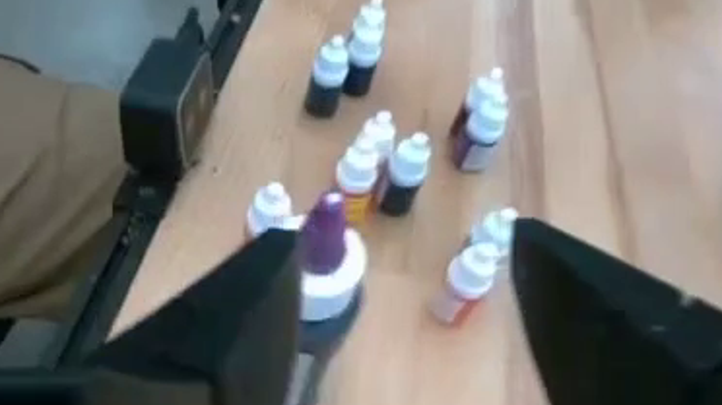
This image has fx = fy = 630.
the white cap near [412, 157] fingertip range (inches) = 6.9
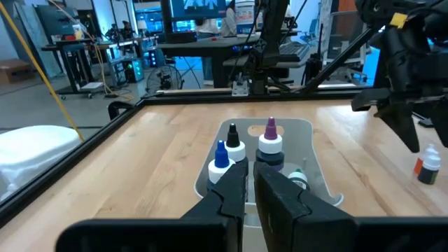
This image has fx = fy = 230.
the translucent grey tray near [301, 158] fingertip range (inches) = 10.9
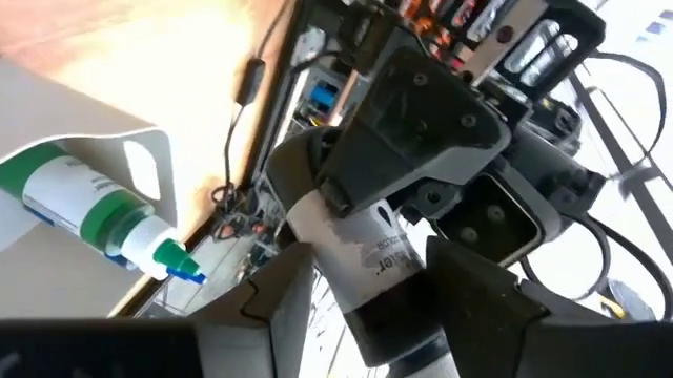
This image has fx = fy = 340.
the white cap near [153, 231] fingertip range (inches) = 5.2
